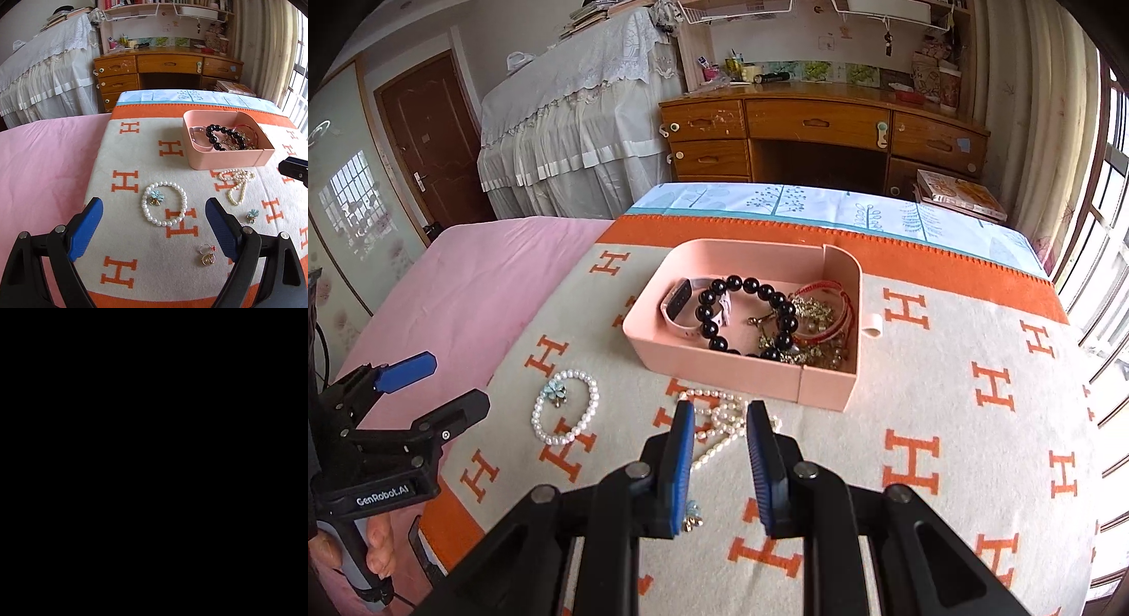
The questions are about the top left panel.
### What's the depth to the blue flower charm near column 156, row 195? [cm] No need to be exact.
I'd estimate 21 cm.

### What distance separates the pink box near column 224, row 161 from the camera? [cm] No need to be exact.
Its depth is about 23 cm.

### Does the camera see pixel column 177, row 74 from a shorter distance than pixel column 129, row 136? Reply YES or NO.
NO

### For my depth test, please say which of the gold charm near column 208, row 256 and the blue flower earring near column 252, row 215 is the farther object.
The more distant is the blue flower earring.

